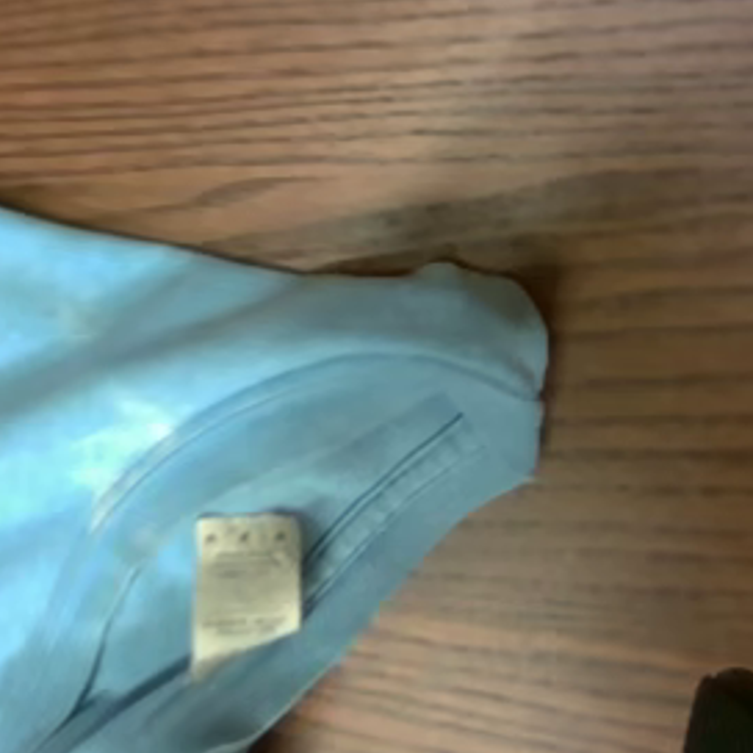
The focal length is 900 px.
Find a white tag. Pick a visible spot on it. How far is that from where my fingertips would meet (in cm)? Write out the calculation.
Where the fingertips would meet: pixel (280, 716), depth ≈ 9.5 cm
White tag: pixel (250, 543), depth ≈ 22.9 cm
Ahead = object depth − fingertip depth = 22.9 − 9.5 = 13.4 cm
Right of the fingertips ≈ -0.8 cm
Down from the fingertips ≈ 0.5 cm
Straight-line distance = √(ahead² + right² + down²) = √(13.4² + (-0.8)² + 0.5²) = 13.4 cm
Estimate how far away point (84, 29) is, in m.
0.230
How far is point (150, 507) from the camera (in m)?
0.236
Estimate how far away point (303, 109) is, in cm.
21.9
